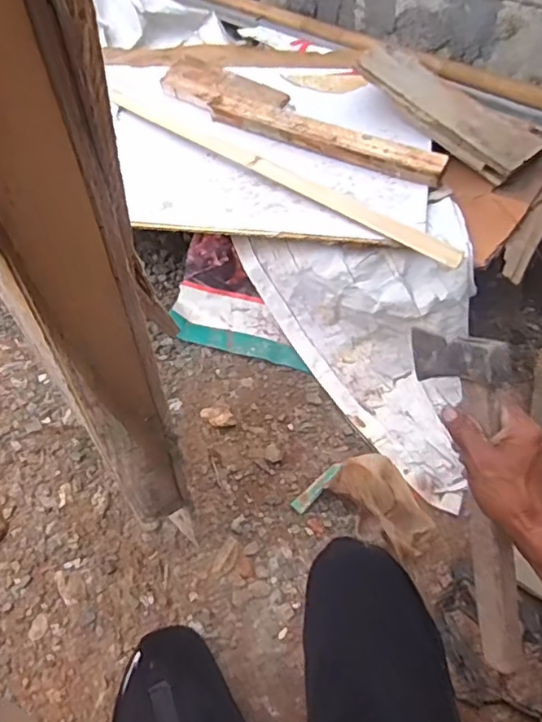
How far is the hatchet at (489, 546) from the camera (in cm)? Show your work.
Opposite edges: (435, 333), (517, 671)
True span ≈ 32.5 cm
Apparent span = sqrt((517 - 435)^2 + (671 - 333)^2) = 348 px
Focal length ≈ 580 px
Distance = focal length * true span / apparent span = 580 * 32.5 / 348 = 54.2 cm
